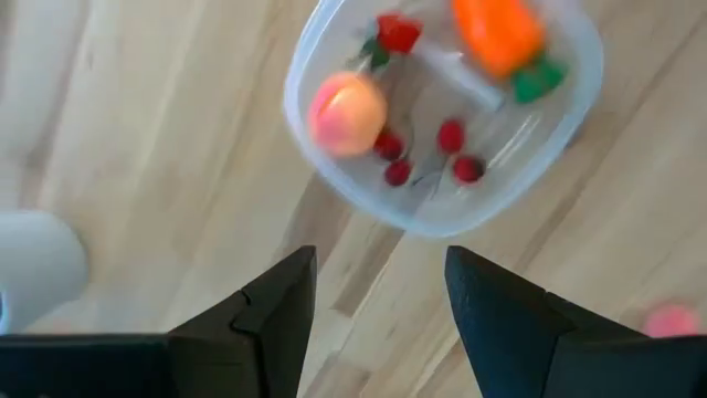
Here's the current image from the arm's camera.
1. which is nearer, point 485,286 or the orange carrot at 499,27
point 485,286
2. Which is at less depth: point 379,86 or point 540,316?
point 540,316
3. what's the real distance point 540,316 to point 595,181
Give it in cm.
24.7
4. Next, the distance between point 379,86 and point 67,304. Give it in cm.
38.0
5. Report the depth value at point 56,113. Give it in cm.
31.3
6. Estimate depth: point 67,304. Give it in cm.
36.4
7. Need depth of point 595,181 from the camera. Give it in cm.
26.3
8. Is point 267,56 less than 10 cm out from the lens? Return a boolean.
False
